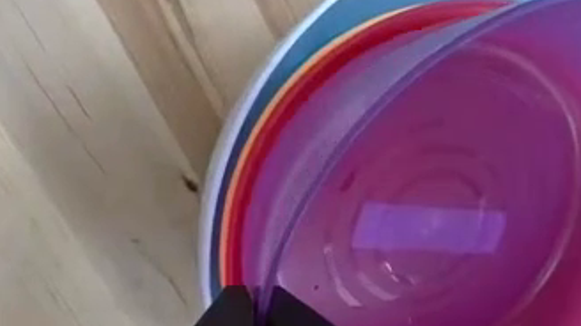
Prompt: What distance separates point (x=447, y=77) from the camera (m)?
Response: 0.129m.

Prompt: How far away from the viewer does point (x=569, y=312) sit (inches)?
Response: Somewhere near 5.8in.

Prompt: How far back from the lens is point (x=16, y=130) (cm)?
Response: It's 17.0cm away.

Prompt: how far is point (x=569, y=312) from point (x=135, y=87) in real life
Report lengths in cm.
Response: roughly 13.5cm

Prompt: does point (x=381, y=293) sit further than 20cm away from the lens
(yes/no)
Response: no

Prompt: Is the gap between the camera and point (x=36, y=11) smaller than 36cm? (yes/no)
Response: yes

